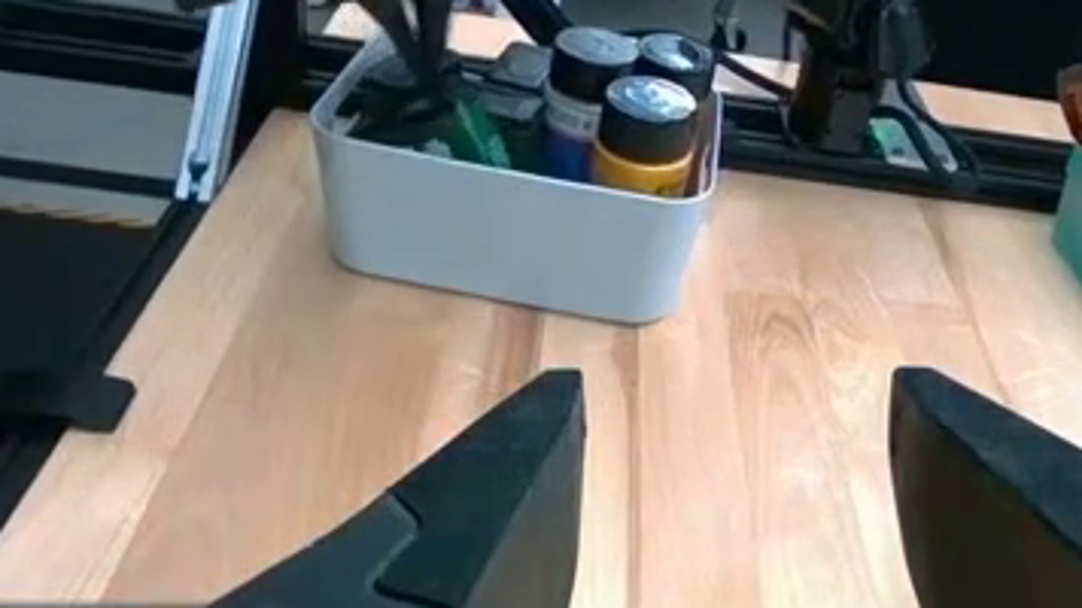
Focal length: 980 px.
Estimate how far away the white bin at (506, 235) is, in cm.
45.0
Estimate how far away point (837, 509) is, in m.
0.418
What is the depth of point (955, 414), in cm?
9.1
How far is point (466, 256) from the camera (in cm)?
47.8
